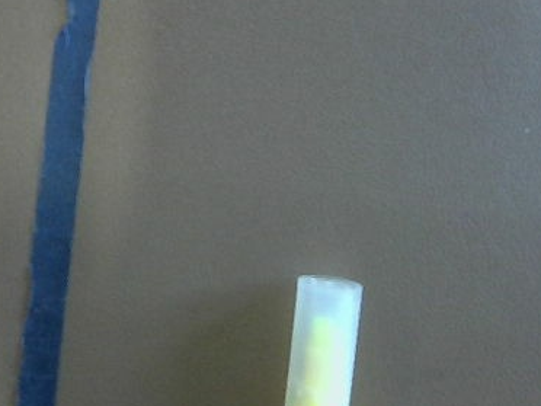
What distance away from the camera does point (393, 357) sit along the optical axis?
0.177 metres

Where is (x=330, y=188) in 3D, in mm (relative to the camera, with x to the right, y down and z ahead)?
(15, -4, 172)

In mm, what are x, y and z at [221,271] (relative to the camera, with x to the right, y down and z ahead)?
(-12, 17, 171)

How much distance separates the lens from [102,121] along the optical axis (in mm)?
165

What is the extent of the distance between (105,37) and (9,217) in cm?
5.1

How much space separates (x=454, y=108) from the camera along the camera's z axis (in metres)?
0.173

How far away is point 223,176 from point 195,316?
0.036 m

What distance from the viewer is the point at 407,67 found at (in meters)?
0.171

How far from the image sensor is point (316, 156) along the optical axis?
0.171 meters

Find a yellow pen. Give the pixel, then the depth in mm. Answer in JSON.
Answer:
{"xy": [317, 381], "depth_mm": 164}

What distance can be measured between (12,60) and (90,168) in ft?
0.110

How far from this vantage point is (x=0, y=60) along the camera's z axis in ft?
0.529

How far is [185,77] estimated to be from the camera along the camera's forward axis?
0.166 meters

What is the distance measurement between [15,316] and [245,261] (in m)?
0.059

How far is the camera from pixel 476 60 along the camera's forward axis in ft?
0.567
